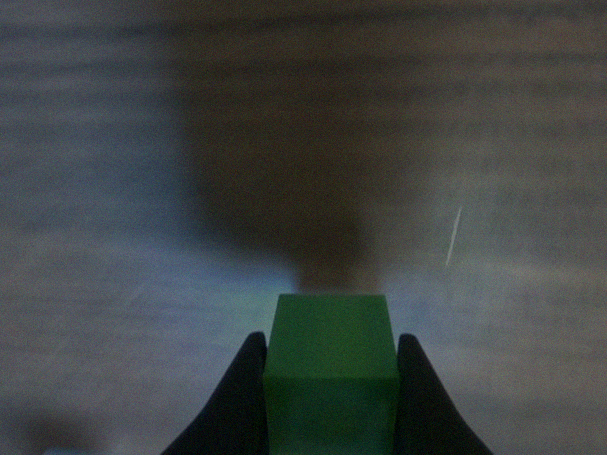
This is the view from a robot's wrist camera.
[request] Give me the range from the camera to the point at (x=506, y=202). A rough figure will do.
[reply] It's roughly 102 millimetres from the lens.
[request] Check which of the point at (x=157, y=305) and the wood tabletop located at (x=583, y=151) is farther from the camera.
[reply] I'd go with the point at (x=157, y=305).
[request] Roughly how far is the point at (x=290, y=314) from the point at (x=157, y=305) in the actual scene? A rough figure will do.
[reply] It's about 51 millimetres.
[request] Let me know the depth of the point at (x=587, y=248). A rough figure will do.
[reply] Roughly 106 millimetres.
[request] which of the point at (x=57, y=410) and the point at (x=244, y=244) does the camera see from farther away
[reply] The point at (x=57, y=410) is further away.
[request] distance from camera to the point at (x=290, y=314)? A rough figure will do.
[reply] I'd say 93 millimetres.
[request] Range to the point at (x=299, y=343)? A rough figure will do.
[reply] Estimated at 85 millimetres.
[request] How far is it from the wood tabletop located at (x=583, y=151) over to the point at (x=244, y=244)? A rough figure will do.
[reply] About 88 millimetres apart.
